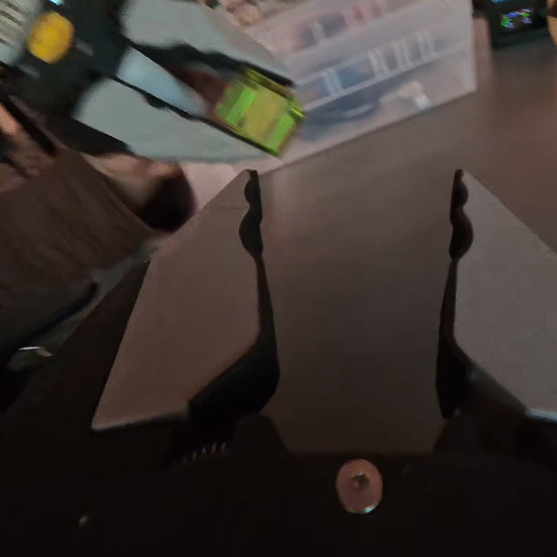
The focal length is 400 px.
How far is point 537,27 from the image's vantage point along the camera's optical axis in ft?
1.155

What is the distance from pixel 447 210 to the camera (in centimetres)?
27.0

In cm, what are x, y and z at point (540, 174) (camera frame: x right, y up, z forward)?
(18.6, 7.3, 24.9)

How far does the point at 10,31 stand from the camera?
215mm

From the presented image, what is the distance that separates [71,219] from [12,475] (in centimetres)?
34.6

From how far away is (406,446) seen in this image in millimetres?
194

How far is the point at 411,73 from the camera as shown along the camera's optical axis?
0.342 m

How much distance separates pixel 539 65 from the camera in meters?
0.330

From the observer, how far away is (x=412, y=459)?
0.055m

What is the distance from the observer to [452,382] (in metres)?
0.074

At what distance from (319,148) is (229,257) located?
1.122ft

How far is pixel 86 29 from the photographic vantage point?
20.6cm

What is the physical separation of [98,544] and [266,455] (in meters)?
0.019

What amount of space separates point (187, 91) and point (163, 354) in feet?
0.630

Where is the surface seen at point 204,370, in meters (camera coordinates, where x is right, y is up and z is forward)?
(-0.011, -0.014, 0.075)

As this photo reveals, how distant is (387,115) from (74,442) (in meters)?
0.386

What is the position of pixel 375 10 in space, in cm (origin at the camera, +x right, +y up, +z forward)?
(12.3, 35.1, 46.1)
